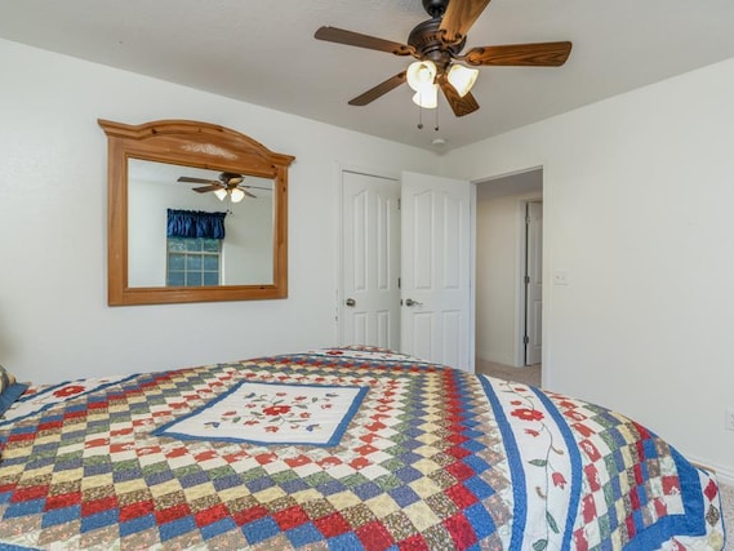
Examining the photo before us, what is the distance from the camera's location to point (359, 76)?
243 centimetres

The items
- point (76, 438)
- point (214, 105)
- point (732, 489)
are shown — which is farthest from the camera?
point (214, 105)

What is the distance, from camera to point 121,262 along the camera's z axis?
7.93 ft

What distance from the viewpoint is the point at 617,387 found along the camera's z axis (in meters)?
2.65

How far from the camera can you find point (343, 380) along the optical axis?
5.57 ft

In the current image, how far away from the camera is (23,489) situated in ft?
2.83

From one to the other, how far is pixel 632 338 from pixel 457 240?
1599 mm

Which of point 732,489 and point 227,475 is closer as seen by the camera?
point 227,475

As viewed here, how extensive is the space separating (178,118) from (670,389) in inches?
139

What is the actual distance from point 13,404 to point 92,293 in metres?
1.11

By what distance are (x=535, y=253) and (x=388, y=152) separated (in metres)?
2.42

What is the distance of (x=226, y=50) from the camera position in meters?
2.19

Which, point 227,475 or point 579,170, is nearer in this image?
point 227,475

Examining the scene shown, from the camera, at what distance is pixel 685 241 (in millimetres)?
2340

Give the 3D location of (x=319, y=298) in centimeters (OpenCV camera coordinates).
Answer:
(-38, 19, 321)

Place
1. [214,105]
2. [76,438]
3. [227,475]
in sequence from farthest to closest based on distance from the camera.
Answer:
[214,105], [76,438], [227,475]

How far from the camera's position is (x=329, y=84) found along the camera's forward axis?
254 centimetres

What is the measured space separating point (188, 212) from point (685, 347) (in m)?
3.17

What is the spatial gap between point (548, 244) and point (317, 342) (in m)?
1.96

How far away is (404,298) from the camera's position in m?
3.36

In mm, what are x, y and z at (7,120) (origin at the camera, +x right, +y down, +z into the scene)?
(-1873, -806, 2152)

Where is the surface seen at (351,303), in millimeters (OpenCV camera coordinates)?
(-126, 238, 3361)

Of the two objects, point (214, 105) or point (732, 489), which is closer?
point (732, 489)
